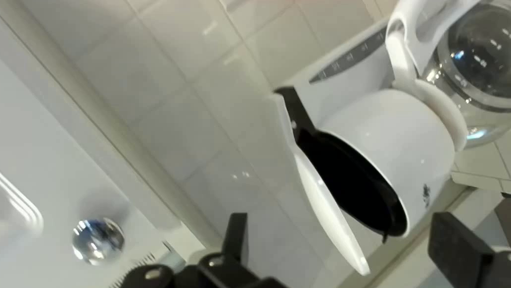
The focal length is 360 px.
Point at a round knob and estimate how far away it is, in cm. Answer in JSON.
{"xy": [98, 240], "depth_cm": 23.8}
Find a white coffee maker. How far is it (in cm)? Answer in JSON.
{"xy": [393, 143], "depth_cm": 32.8}
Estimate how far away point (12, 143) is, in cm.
22.8
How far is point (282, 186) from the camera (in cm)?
63.5
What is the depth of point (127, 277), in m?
0.109
